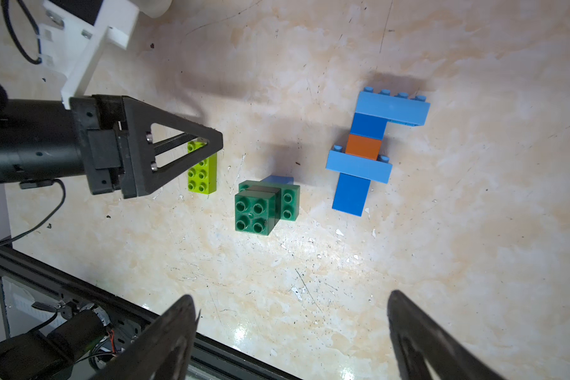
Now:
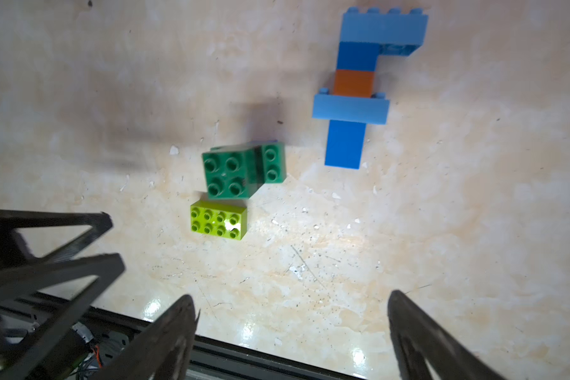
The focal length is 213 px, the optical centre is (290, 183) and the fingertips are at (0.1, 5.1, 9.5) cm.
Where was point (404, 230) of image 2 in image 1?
[397, 271]
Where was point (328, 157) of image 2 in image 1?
[335, 202]
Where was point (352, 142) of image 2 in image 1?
[357, 193]
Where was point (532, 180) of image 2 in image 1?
[514, 245]
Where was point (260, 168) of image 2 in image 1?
[278, 207]
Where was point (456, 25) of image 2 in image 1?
[456, 108]
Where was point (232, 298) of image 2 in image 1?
[237, 306]
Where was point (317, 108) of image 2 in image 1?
[330, 162]
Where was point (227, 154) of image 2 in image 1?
[255, 200]
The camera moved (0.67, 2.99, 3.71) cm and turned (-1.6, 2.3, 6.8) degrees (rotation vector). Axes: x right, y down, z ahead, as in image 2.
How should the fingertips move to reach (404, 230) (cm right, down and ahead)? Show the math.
In image 1: (397, 271)
Lens distortion: small, but non-square pixels can throw off triangulation
Estimated depth ~ 23.0 cm
Right of the camera ~ 12.4 cm
Down from the camera ~ 4.8 cm
From the fingertips = (right, down, depth) - fingertips = (12.4, 4.8, 23.0) - (0.1, 5.1, 9.5) = (12.3, -0.3, 13.5) cm
Is that point where the fingertips would close? no
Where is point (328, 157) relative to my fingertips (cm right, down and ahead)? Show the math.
In image 1: (335, 202)
Lens distortion: small, but non-square pixels can throw off triangulation
Estimated depth ~ 19.7 cm
Right of the camera ~ 3.5 cm
Down from the camera ~ -2.2 cm
From the fingertips = (right, down, depth) - fingertips = (3.5, -2.2, 19.7) - (0.1, 5.1, 9.5) = (3.4, -7.3, 10.2) cm
Is that point where the fingertips would close? no
